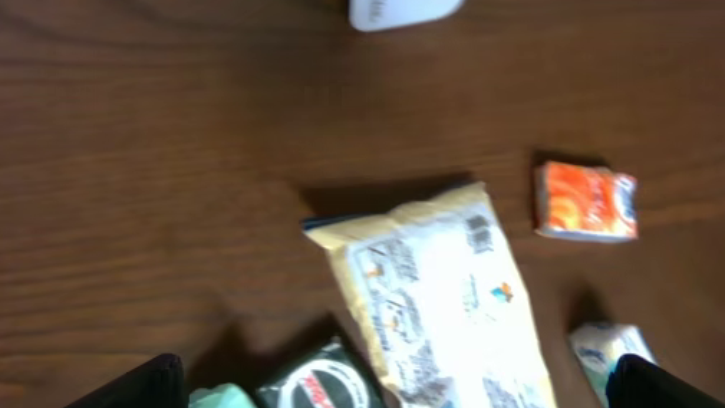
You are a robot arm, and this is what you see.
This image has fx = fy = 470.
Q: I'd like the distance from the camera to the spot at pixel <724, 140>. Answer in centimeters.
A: 38.8cm from the camera.
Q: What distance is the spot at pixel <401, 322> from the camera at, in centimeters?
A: I'd estimate 27.0cm.
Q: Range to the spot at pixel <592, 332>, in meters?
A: 0.319m from the camera.
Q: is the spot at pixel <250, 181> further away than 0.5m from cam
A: No
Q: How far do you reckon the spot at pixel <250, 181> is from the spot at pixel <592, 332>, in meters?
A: Best guess: 0.265m.
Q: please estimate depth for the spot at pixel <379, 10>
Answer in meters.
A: Roughly 0.337m.
